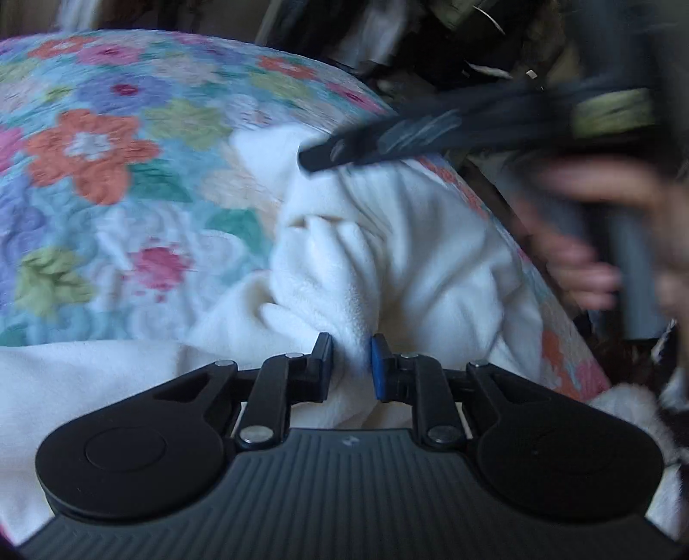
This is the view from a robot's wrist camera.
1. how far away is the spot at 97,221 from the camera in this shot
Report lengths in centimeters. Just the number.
20.8
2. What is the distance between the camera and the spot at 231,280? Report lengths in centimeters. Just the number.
24.8
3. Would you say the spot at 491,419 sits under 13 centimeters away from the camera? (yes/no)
yes
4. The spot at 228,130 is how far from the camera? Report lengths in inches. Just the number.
14.7
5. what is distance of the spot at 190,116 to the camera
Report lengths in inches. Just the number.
14.0
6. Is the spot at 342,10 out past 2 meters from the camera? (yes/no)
no
